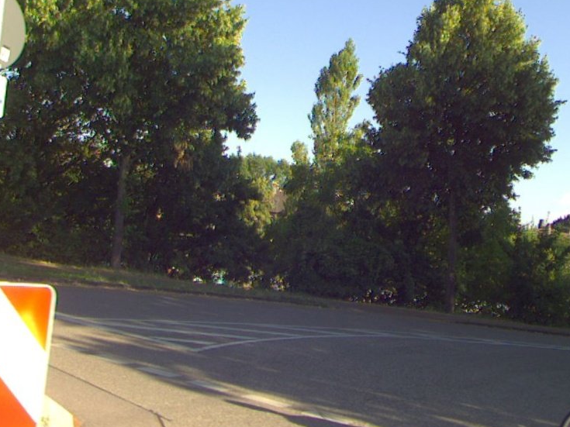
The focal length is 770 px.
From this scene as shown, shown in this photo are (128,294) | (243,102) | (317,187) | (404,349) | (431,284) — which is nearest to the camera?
(404,349)

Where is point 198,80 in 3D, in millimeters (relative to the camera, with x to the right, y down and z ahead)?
(-2467, -3613, 21883)

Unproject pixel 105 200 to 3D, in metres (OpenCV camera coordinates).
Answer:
(-6.73, -0.47, 28.56)

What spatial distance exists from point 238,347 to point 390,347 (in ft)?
13.9

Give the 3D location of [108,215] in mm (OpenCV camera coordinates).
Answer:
(-6561, 82, 28237)

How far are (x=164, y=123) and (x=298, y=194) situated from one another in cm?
1119

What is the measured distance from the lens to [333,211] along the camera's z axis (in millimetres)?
34443

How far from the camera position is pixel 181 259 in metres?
28.7

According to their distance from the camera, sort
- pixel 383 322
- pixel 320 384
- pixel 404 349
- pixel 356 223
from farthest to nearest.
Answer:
pixel 356 223, pixel 383 322, pixel 404 349, pixel 320 384

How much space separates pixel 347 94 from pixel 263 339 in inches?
1171

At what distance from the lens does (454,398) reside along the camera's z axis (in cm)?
989

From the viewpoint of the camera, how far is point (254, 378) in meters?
9.19

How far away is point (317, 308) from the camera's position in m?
22.5

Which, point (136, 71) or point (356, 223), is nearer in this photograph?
point (136, 71)

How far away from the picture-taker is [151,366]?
29.2 ft

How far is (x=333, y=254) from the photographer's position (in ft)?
84.5

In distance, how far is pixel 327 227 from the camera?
91.4 feet

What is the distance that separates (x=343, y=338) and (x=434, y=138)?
12.9 m

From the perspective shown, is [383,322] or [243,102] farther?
[243,102]

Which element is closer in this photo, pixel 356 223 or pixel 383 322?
pixel 383 322

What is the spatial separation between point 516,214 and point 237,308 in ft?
59.0

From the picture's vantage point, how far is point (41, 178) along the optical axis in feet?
94.4

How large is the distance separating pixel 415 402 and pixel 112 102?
51.0 ft
